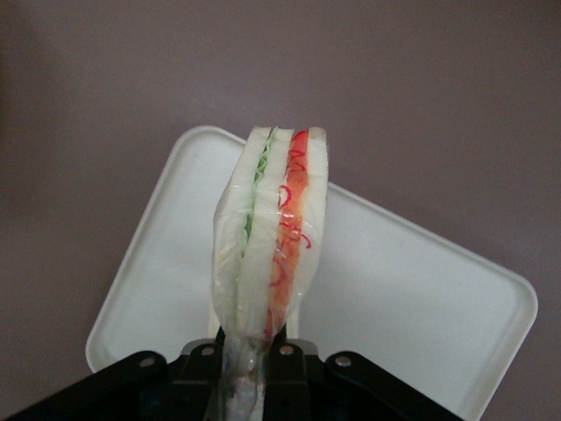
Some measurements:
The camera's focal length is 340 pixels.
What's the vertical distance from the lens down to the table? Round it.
0.32 m.
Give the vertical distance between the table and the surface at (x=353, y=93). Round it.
0.00 m.
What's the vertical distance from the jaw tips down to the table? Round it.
0.16 m.
